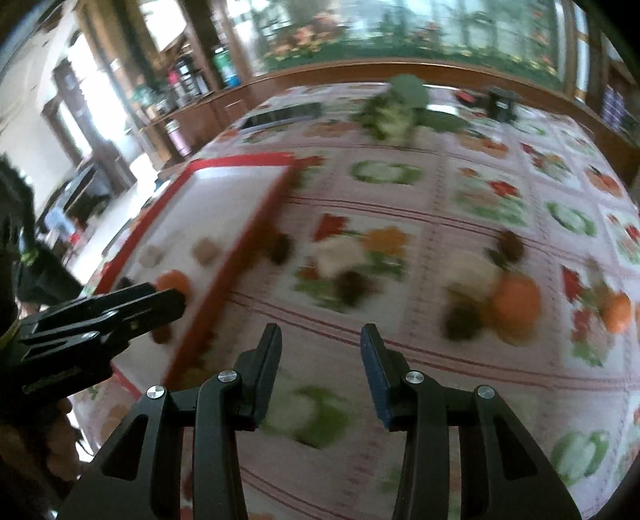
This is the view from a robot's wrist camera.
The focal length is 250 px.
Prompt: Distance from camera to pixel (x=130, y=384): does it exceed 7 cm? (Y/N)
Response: Y

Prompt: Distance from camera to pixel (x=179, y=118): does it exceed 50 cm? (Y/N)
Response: Y

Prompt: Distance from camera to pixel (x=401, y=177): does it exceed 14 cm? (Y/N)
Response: Y

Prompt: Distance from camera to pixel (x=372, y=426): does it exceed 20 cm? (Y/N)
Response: N

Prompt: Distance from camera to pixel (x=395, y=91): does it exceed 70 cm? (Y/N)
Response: N

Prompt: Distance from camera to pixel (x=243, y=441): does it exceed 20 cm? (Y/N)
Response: N

